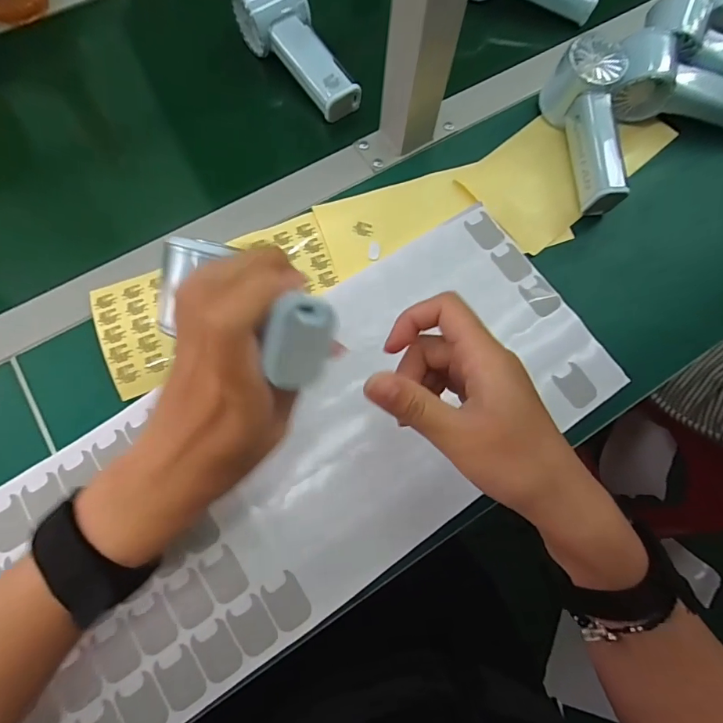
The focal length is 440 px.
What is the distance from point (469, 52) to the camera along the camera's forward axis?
1.760 feet

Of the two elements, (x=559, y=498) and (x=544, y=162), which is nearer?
(x=559, y=498)

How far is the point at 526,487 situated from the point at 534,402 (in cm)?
4.5

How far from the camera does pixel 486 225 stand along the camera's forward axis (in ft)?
1.258

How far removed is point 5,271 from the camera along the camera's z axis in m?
0.596

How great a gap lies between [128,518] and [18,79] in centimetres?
57.8

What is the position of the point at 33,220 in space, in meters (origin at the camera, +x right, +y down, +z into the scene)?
(-0.448, -0.193, 0.601)

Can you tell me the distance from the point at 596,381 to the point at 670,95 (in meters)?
0.288

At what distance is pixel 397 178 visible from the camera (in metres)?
0.416

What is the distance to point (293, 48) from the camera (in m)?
0.418

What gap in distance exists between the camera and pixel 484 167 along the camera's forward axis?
0.419 meters

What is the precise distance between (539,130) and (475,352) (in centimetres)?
32.9

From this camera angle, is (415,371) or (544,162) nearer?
(415,371)

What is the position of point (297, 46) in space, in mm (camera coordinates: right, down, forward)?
(-61, -299, 418)

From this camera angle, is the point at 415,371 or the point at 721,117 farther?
the point at 721,117

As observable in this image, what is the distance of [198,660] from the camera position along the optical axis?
0.282 m

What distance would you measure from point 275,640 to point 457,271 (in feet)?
0.997

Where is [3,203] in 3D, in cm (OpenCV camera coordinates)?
(-46.4, -20.4, 57.1)

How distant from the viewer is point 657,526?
3.483 feet

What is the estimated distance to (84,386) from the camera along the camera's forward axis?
34.9cm

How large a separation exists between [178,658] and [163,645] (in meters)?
0.013

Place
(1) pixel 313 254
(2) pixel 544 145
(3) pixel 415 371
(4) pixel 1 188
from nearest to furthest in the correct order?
(3) pixel 415 371 → (1) pixel 313 254 → (2) pixel 544 145 → (4) pixel 1 188

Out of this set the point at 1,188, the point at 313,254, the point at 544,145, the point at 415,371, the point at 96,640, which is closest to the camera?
the point at 415,371
